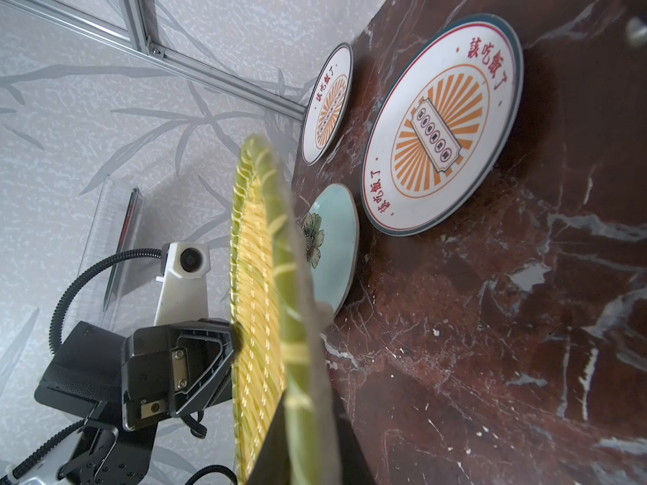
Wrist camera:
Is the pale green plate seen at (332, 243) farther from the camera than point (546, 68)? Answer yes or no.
Yes.
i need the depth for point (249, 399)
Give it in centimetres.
17.7 centimetres.
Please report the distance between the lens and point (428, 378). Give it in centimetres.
22.4 centimetres.
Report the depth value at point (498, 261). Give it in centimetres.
19.3 centimetres.
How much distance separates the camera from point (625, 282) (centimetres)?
13.9 centimetres.
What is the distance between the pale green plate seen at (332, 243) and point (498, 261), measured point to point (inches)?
9.2 inches.
